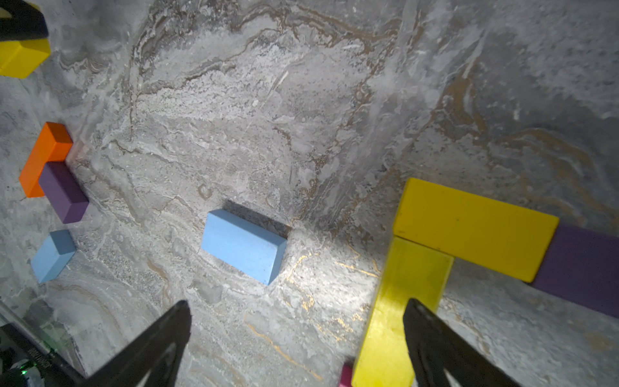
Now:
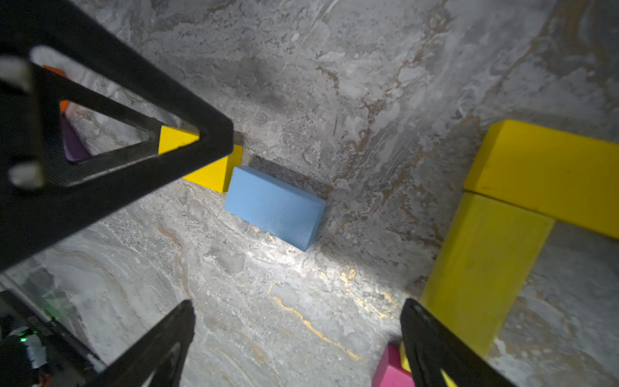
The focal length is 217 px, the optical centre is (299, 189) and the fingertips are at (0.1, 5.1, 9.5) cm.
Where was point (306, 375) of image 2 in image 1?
out of view
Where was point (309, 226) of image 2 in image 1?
[270, 263]
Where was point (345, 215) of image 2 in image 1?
[302, 251]
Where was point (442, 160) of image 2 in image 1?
[375, 205]
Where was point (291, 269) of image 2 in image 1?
[261, 299]
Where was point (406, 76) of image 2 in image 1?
[342, 137]
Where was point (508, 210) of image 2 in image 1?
[420, 249]
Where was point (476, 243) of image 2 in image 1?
[399, 277]
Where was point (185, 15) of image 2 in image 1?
[166, 82]
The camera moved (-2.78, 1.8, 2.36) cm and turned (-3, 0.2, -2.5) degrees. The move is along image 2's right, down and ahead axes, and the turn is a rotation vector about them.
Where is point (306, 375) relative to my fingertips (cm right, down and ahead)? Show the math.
Same point in image 1: out of view, so can't triangulate
Depth ≈ 14.7 cm
Right of the camera ≈ 0.5 cm
Down from the camera ≈ 11.8 cm
Offset = (right, down, depth) - fingertips = (0.5, 11.8, 14.7) - (0.1, 5.1, 9.5) = (0.4, 6.7, 5.2) cm
If I closed now, would that point be between the fingertips? no
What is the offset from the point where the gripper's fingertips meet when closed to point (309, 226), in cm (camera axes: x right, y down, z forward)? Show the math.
Same point in image 1: (270, 263)
Lens distortion: small
Corrected for the turn = (270, 263) rotated by (3, -0.2, 2.5) degrees = (267, 249)
Shift in x = 267 - 309 = -42 px
Pixels from centre = 267 - 299 = -32 px
Depth = (focal length · move right - pixels from centre · move ahead) / shift = (217 · (-2.78) - (-32) · 2.36) / (-42) = (-603.26 - (-75.52)) / (-42) = -527.74 / (-42) = 12.6 cm
Right of the camera = (x - centre x) · depth / focal length = (309 - 299) · 12.6 / 217 = 0.6 cm
Down from the camera = (y - centre y) · depth / focal length = (226 - 189) · 12.6 / 217 = 2.1 cm
Offset = (right, down, depth) - fingertips = (0.6, 2.1, 12.6) - (0.1, 5.1, 9.5) = (0.5, -3.0, 3.1) cm
If I closed now, would that point be between the fingertips? no
